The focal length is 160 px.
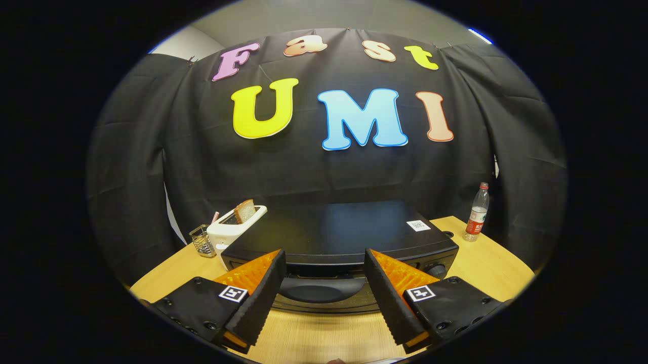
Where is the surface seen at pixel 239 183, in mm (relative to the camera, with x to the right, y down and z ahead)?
(-354, -2, 578)

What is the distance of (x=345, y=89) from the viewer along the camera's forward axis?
1.719 ft

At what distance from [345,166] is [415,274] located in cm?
51.9

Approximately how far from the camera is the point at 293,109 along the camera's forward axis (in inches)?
20.97

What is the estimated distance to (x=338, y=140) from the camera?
0.562m

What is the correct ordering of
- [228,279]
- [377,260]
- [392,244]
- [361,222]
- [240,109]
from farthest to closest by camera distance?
[240,109] > [361,222] > [392,244] > [377,260] > [228,279]

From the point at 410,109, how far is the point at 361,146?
297mm

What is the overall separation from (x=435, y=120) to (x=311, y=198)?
661 mm

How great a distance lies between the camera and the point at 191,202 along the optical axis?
574mm

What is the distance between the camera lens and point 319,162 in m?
0.575

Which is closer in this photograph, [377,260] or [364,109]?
[377,260]

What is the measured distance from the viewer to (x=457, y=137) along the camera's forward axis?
562mm

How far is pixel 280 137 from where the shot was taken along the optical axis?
1.809ft

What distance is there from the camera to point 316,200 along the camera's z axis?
60.0 centimetres

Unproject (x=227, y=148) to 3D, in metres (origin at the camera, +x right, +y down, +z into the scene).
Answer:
(-0.405, -0.165, 0.547)

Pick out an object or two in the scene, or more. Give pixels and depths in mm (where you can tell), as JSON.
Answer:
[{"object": "small wire holder", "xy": [202, 240]}, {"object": "white toaster", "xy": [234, 228], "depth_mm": 277}, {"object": "bottle", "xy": [476, 212]}, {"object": "table", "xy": [486, 268]}, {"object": "oven", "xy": [338, 235], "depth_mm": 221}, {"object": "handle", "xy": [321, 288]}]

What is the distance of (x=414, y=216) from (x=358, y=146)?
1.256 feet

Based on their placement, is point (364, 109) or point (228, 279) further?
point (364, 109)
